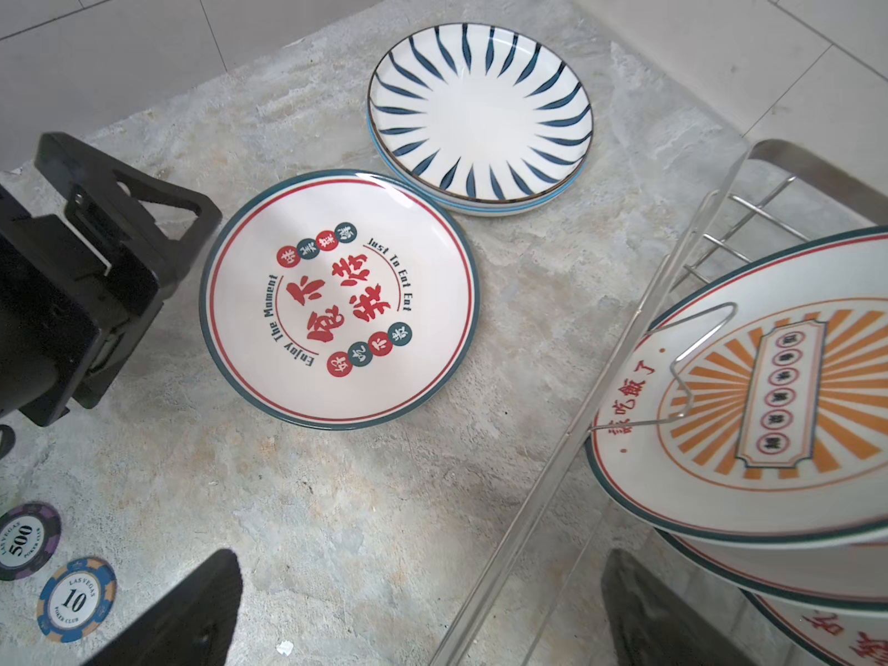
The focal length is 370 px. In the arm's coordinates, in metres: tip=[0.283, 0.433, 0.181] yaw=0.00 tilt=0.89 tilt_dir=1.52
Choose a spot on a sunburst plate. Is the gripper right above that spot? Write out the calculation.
Sunburst plate: at (821, 392)
Going straight down, the gripper lands at: (393, 551)
Offset right in the picture ≈ 0.186 m
Offset up in the picture ≈ 0.061 m
Picture right, in the arm's axes = (cos(yaw), sin(yaw)) = (cos(0.00), sin(0.00)) = (1.000, 0.000)
Picture up, in the arm's axes = (-sin(yaw), cos(yaw)) = (0.000, 1.000)
Move = offset right × picture right + offset up × picture up = 0.186 × (1.000, 0.000) + 0.061 × (0.000, 1.000) = (0.186, 0.061) m
Goal = tip + move = (0.283, 0.433) + (0.186, 0.061) = (0.469, 0.494) m
Distance to move = √(0.186² + 0.061²) = 0.196 m
Lined up (within 0.02 m)? 0.196 ≥ 0.02, so no
